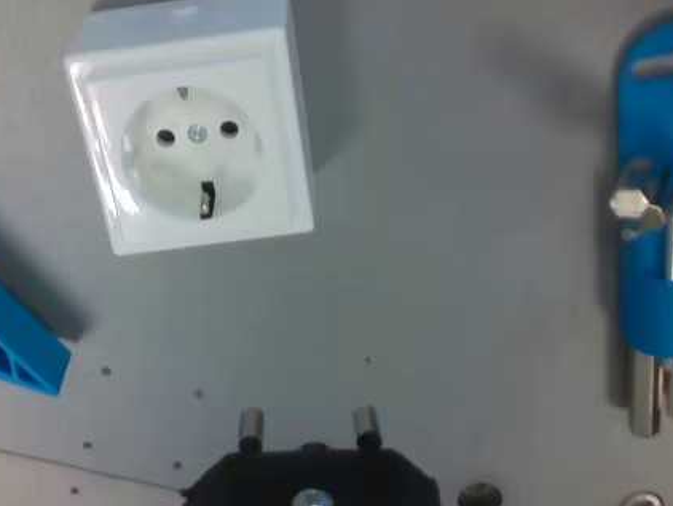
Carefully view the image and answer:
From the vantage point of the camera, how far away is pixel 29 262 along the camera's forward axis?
336 mm

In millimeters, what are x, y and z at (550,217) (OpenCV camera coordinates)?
(74, -12, 340)

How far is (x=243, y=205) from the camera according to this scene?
27.7cm

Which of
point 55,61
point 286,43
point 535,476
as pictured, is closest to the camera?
point 286,43

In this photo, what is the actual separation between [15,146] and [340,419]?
0.158 m

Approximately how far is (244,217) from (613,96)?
0.427 ft

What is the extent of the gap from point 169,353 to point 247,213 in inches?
3.92

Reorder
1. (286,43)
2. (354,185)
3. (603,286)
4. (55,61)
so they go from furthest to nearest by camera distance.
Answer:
1. (603,286)
2. (354,185)
3. (55,61)
4. (286,43)

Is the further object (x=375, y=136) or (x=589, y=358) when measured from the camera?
(x=589, y=358)

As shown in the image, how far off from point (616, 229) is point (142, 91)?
0.574 feet

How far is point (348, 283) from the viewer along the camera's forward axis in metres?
0.347

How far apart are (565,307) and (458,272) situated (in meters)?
0.043

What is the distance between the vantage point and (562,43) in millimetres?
313

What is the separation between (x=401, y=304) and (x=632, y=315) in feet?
0.262

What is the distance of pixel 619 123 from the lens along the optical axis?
32.2 centimetres

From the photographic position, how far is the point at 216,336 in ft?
1.160

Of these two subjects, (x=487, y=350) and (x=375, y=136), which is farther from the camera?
(x=487, y=350)

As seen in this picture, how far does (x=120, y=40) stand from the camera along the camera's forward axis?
0.860ft

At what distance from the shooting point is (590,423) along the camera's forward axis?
381mm

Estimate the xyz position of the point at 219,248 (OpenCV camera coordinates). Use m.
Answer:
(-0.041, -0.002, 0.337)

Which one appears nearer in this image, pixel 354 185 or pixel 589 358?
pixel 354 185

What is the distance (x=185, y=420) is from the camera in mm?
371

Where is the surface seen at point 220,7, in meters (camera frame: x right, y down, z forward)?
(-0.034, -0.071, 0.283)
